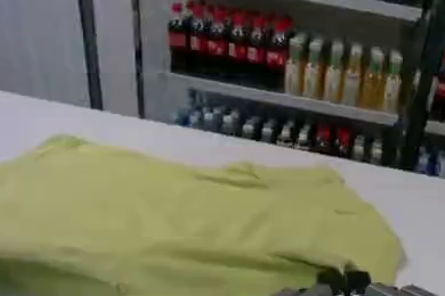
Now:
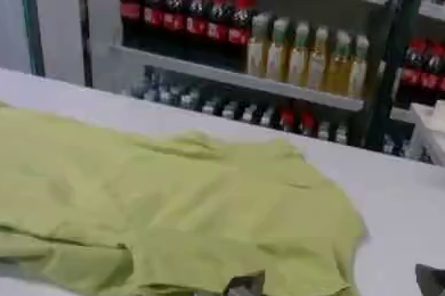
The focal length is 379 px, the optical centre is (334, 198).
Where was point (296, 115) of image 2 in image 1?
[332, 131]
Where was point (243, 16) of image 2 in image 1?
[281, 38]
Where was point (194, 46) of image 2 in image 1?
[235, 69]
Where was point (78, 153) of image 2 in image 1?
[143, 186]
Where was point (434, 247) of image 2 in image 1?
out of view
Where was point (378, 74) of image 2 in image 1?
[412, 88]
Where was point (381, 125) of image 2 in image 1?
[416, 138]
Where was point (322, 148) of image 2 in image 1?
[360, 171]
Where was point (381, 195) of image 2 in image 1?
[418, 218]
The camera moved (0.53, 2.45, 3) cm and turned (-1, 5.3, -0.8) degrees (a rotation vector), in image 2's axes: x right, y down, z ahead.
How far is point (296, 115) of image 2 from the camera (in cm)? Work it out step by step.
Match in image 1: (332, 131)
Lens distortion: small
Corrected for the turn = (332, 131) rotated by (1, -5.3, 0.8) degrees = (298, 124)
Shift in y = 124 - 115 = 9 px, too small to triangulate
Depth ~ 143.5 cm
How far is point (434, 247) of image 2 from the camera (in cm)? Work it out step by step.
Match in image 1: out of view, so can't triangulate
Depth ~ 43.0 cm
